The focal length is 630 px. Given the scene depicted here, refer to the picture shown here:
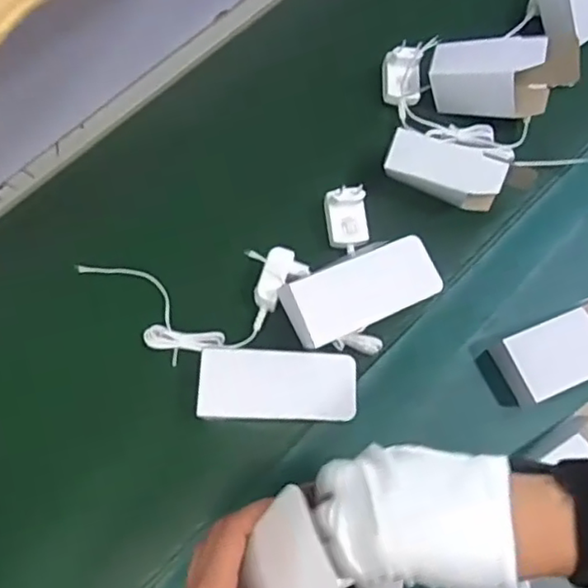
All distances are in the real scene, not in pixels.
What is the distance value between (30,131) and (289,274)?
0.336 m

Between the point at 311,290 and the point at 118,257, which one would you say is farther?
the point at 118,257

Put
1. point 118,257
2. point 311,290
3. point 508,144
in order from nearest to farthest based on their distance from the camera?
1. point 311,290
2. point 508,144
3. point 118,257

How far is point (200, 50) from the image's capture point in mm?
781

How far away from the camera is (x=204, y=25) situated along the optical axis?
30.63 inches

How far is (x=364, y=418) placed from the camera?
621 mm

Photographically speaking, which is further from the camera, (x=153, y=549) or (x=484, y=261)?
(x=153, y=549)

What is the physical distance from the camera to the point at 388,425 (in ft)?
2.046

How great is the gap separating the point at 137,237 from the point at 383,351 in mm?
375

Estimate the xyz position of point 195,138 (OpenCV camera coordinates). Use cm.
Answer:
(-13.1, -20.5, 83.2)

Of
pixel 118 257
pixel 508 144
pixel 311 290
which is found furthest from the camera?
pixel 118 257

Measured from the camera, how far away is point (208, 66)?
32.19 inches

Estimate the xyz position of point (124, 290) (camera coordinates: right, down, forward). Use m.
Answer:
(-0.217, -0.004, 0.804)

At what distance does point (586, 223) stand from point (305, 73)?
1.239ft

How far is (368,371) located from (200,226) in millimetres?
330

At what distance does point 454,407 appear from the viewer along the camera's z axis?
2.063 feet

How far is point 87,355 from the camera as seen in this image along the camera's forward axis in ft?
2.554

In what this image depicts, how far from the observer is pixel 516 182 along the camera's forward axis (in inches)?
25.44

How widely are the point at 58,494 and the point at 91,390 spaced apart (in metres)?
0.124

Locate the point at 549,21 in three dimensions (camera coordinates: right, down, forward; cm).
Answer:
(29.9, -31.9, 73.7)

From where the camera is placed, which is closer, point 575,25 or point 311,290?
point 311,290

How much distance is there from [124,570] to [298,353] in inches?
13.41

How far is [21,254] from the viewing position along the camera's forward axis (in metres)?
0.761
